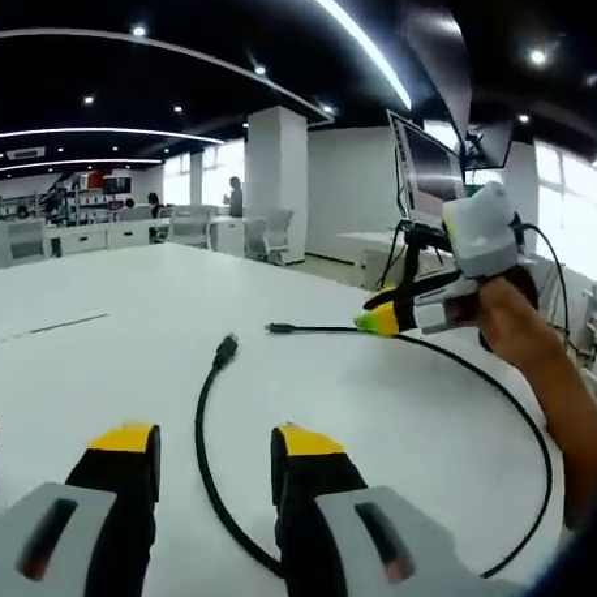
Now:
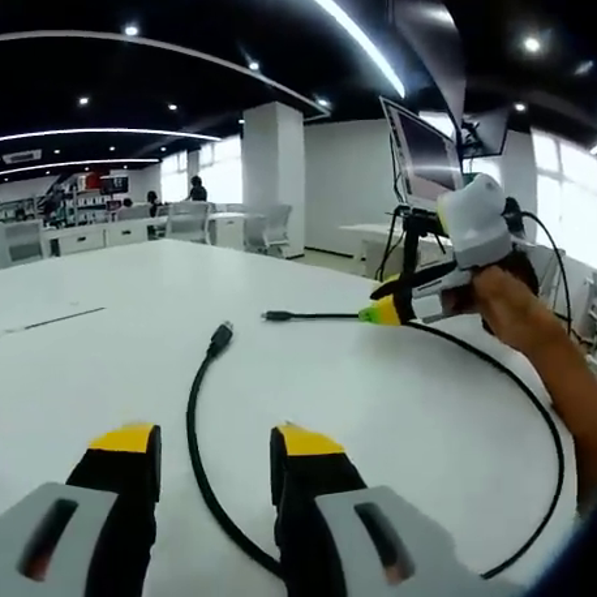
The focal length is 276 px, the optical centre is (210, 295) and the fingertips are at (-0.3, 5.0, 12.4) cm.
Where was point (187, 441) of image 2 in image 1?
[195, 451]
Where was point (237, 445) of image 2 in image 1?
[242, 454]
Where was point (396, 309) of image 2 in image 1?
[396, 317]
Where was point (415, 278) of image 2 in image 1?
[414, 287]
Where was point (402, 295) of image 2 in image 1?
[403, 302]
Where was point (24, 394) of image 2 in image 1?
[31, 400]
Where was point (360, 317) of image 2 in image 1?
[358, 328]
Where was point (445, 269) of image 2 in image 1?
[448, 278]
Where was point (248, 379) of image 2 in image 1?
[252, 391]
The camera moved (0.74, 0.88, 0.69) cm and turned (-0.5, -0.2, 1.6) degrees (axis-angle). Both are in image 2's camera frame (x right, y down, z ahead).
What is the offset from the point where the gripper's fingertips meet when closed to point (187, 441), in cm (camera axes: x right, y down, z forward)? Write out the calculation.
Same point in image 1: (195, 451)
Lens distortion: too large to triangulate
Estimated depth: about 14.6 cm
Right of the camera: about -1.4 cm
Down from the camera: about 8.6 cm
Offset = (right, down, depth) - fingertips = (-1.4, 8.6, 14.6) - (-0.3, 5.0, 12.4) = (-1.1, 3.6, 2.2) cm
Is that point where the fingertips would close? no
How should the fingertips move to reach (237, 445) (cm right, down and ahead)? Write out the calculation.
Same point in image 1: (242, 454)
Lens distortion: too large to triangulate
Estimated depth: about 14.7 cm
Right of the camera: about 1.6 cm
Down from the camera: about 8.9 cm
Offset = (right, down, depth) - fingertips = (1.6, 8.9, 14.7) - (-0.3, 5.0, 12.4) = (1.9, 3.9, 2.3) cm
Is that point where the fingertips would close? no
